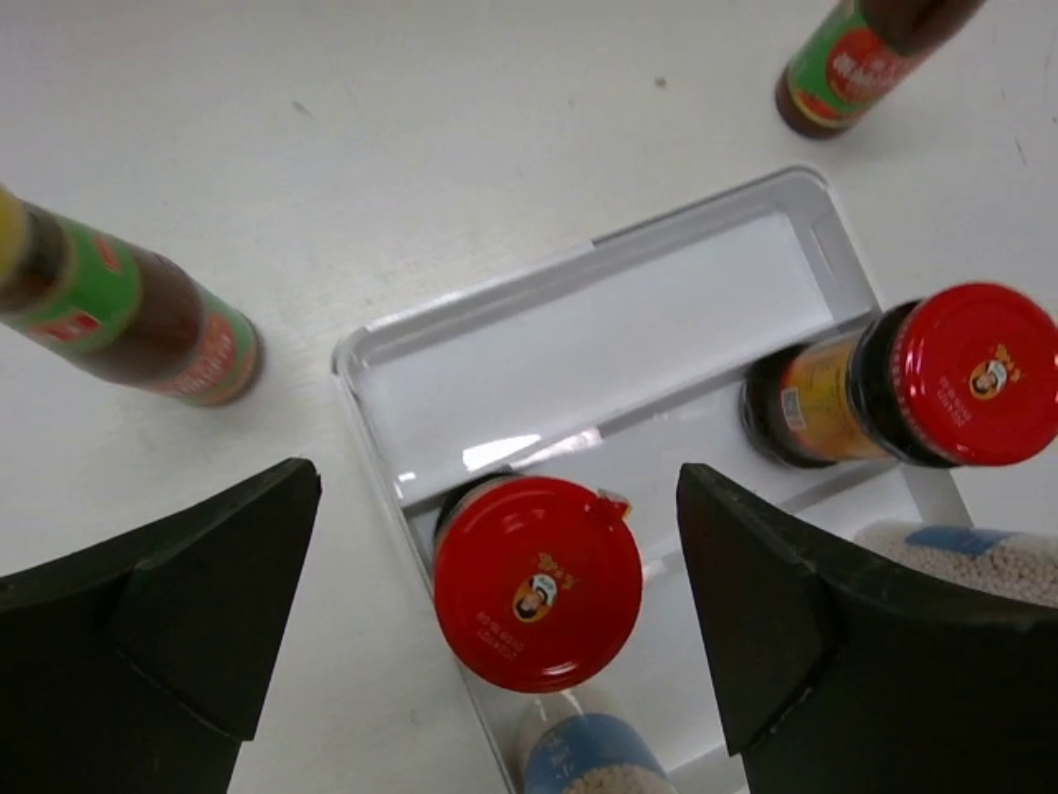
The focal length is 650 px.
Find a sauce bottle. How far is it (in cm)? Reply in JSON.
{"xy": [108, 305], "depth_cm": 20.2}
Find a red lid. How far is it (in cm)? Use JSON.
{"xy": [538, 569], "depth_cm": 19.8}
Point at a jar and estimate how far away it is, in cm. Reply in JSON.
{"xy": [946, 384], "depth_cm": 22.1}
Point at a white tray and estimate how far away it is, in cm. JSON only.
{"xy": [589, 371], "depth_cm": 34.7}
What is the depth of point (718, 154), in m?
0.38
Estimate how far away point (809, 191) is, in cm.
34.0
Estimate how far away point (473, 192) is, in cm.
35.9
